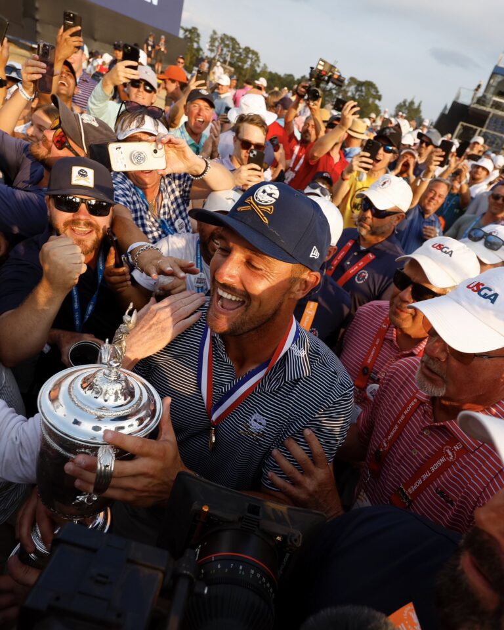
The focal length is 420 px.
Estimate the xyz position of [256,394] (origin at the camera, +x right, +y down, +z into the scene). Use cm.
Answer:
(2, 36, 192)

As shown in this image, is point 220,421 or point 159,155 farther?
point 159,155

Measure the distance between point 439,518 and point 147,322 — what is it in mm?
1571

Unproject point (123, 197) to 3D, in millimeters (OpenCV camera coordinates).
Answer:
(-1040, -945, 3402)

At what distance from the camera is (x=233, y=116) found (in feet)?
24.5

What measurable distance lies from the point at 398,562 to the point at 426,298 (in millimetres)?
1913

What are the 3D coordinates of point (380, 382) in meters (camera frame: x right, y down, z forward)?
(0.80, 0.42, 2.61)

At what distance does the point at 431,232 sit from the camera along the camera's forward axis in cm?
580

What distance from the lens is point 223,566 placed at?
1.12 meters

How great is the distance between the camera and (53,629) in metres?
0.72

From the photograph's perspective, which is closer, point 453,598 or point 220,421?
point 453,598

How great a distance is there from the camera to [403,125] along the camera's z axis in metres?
13.9

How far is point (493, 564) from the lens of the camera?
1084 millimetres

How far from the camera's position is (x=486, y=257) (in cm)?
390

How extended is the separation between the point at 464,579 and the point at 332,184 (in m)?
5.91

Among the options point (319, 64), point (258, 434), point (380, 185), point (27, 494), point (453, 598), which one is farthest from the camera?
point (319, 64)

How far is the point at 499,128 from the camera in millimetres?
32750

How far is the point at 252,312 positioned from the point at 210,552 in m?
0.98

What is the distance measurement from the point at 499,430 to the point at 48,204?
2687 millimetres

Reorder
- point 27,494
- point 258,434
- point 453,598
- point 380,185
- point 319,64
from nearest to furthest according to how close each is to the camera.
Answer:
point 453,598
point 258,434
point 27,494
point 380,185
point 319,64

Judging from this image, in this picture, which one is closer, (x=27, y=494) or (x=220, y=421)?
(x=220, y=421)

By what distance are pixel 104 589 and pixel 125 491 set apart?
73 centimetres

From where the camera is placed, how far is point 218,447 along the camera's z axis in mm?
1970
